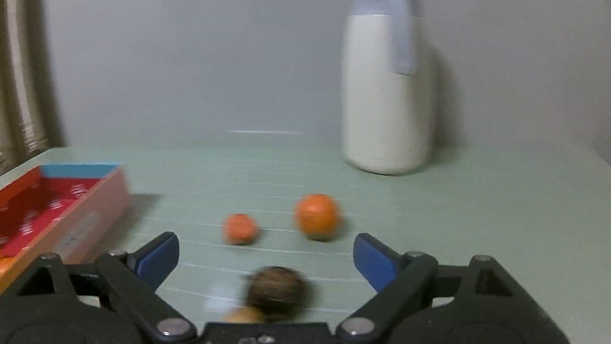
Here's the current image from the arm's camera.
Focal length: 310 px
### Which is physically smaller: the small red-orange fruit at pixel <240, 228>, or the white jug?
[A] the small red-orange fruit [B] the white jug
A

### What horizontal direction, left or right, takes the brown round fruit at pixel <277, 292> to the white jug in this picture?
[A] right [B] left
A

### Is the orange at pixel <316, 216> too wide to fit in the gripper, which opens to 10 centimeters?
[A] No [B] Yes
A

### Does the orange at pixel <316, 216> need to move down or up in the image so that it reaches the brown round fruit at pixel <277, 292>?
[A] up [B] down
B

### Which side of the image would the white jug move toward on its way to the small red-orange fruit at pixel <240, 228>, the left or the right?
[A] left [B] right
A

